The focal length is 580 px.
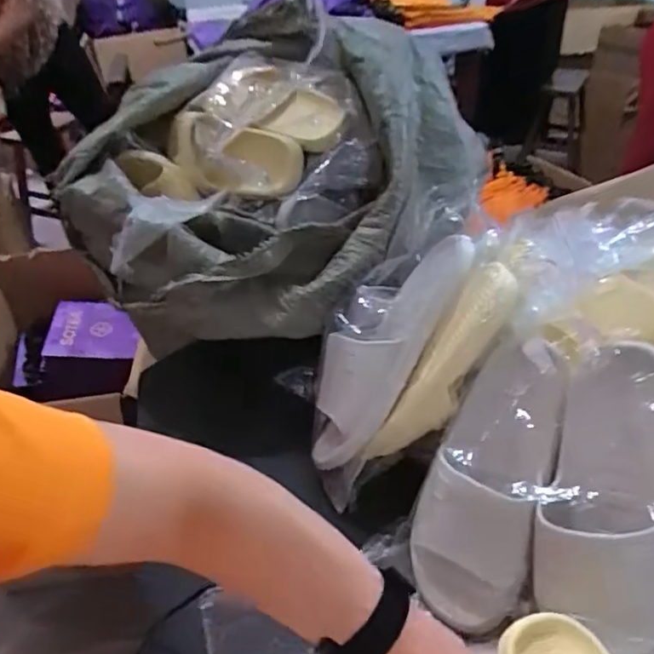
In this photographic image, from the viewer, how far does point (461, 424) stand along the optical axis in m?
0.53

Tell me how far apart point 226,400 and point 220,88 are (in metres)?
0.40

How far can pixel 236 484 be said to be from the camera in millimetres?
324

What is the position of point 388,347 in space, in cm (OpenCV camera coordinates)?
(6.0, 1.9, 56.5)

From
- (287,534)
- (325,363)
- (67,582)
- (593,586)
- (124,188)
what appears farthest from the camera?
(124,188)

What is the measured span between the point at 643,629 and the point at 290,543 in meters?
0.29

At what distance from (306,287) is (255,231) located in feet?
0.48

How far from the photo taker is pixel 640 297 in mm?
514

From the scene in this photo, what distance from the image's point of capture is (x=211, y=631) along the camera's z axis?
0.51m

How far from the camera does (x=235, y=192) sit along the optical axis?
775 mm

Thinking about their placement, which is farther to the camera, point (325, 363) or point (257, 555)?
point (325, 363)

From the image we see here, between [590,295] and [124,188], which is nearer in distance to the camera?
[590,295]

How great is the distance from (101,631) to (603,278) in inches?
21.42

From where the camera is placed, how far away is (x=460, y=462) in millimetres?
516

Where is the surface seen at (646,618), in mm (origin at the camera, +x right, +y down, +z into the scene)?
(237, 216, 430)

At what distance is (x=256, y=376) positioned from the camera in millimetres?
729

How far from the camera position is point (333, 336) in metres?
0.62

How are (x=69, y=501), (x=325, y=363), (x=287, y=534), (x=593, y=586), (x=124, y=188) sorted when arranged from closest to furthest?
(x=69, y=501), (x=287, y=534), (x=593, y=586), (x=325, y=363), (x=124, y=188)

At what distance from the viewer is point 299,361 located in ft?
2.34

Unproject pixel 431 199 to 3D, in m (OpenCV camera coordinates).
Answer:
(0.110, -0.134, 0.618)

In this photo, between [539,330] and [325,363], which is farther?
[325,363]

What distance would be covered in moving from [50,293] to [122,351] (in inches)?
9.93

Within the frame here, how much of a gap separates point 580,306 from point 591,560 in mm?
210
